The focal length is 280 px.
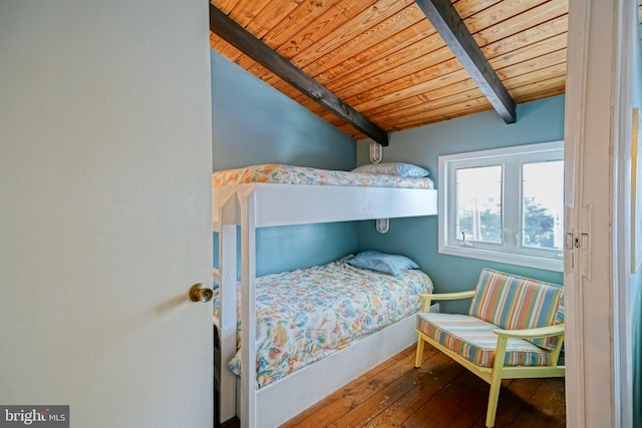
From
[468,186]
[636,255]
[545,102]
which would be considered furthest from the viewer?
[468,186]

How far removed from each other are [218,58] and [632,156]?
2.75 meters

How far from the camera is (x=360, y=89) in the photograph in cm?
247

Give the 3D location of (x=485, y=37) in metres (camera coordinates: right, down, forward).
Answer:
(1.01, -1.09, 1.71)

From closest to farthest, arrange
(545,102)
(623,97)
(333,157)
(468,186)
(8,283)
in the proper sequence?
(8,283)
(623,97)
(545,102)
(468,186)
(333,157)

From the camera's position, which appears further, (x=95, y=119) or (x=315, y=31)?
(x=315, y=31)

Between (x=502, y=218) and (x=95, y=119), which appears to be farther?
(x=502, y=218)

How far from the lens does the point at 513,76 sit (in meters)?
1.97

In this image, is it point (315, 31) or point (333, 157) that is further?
point (333, 157)

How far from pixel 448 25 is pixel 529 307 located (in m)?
1.90

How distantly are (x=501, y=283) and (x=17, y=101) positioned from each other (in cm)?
271

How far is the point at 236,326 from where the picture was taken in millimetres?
1656

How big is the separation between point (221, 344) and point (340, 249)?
2.00 m

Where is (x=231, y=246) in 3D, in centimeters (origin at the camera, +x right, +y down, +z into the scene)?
(-53, 19, 162)

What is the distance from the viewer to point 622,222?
824 millimetres

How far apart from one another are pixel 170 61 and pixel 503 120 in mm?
2512

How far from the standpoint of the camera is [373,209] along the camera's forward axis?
2.09 metres

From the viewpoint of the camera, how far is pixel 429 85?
223 cm

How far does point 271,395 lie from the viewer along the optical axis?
152 centimetres

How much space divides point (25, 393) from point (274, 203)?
106 centimetres

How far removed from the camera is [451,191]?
2.73 metres

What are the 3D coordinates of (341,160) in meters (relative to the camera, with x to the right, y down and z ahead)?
(0.25, -0.64, 3.35)

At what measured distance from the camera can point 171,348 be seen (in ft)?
2.68
